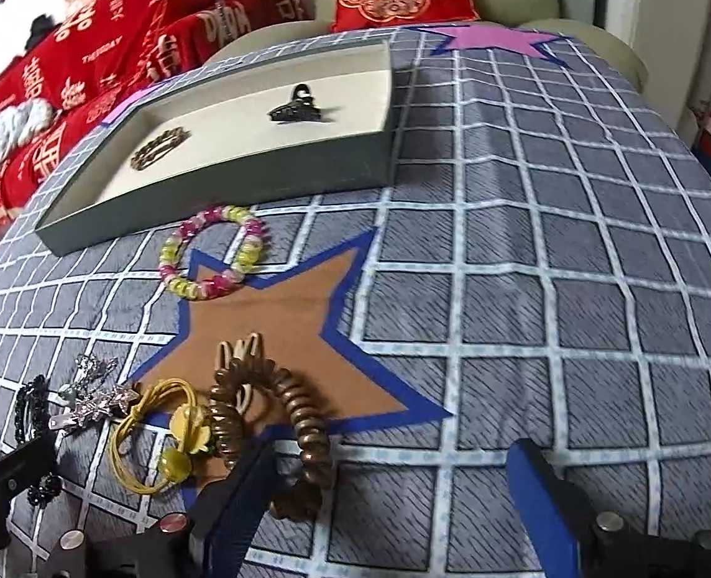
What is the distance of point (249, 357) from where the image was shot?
0.142m

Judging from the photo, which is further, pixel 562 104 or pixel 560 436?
pixel 562 104

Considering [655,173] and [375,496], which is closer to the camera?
[375,496]

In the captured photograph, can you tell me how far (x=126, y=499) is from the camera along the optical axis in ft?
0.413

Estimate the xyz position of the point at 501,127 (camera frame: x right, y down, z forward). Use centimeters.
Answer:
(9.8, -11.7, 23.7)

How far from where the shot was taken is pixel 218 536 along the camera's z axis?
67mm

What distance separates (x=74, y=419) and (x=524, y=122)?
33.4cm

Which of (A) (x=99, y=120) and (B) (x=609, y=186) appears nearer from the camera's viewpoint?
(B) (x=609, y=186)

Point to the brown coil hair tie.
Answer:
(276, 414)

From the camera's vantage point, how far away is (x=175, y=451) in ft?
0.418

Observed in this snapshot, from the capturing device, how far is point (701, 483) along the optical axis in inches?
3.31

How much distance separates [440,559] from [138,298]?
0.199 metres

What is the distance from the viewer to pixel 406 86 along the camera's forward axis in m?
0.305

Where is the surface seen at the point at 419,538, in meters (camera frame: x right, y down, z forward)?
(0.019, 0.078, 0.101)

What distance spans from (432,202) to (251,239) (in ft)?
0.317

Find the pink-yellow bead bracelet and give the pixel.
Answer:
(214,253)

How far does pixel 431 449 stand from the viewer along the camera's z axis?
0.119 meters

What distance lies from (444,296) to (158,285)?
0.515ft

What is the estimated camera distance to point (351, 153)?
0.638 feet
